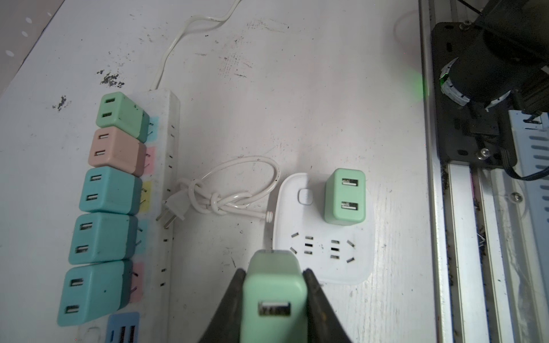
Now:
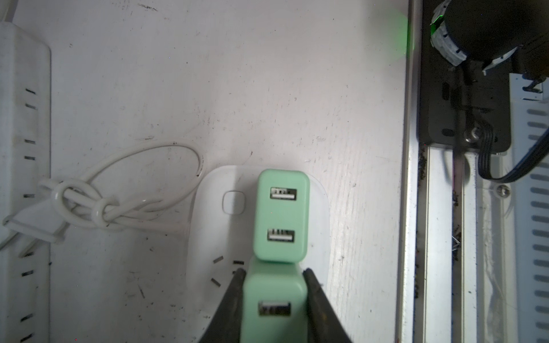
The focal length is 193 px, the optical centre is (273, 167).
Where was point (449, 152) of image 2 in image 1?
[467, 168]
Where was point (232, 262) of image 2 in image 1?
[305, 237]
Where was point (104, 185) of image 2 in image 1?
[210, 186]
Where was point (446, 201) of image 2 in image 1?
[469, 205]
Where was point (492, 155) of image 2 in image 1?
[504, 170]
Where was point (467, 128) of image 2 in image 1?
[478, 149]
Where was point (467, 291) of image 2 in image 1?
[497, 280]
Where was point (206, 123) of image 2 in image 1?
[279, 146]
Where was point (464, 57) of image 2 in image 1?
[468, 100]
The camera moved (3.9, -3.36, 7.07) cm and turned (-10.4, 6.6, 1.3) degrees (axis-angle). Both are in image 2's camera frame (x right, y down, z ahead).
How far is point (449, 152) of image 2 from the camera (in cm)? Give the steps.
In image 1: (467, 168)
Lens distortion: small
Corrected for the turn = (467, 168) rotated by (10.4, -6.6, -1.3) degrees = (429, 130)
Disparity in y = 130 − 152 = -22 px
Pixels from centre = 130 − 167 = -37 px
Depth = (focal length × move down − pixels from centre × move ahead) ÷ disparity = (193 × (-3.36) − (-37) × 7.07) ÷ (-22) = (-648.48 − (-261.59)) ÷ (-22) = -386.89 ÷ (-22) = 17.6 cm
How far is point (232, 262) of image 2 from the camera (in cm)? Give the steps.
In image 1: (305, 237)
Lens distortion: small
Corrected for the turn = (305, 237) rotated by (10.4, -6.6, -1.3) degrees = (283, 198)
Disparity in y = 198 − 262 = -64 px
Pixels from centre = 198 − 167 = 31 px
Depth = (focal length × move down − pixels from centre × move ahead) ÷ disparity = (193 × (-3.36) − 31 × 7.07) ÷ (-64) = (-648.48 − 219.17) ÷ (-64) = -867.65 ÷ (-64) = 13.6 cm
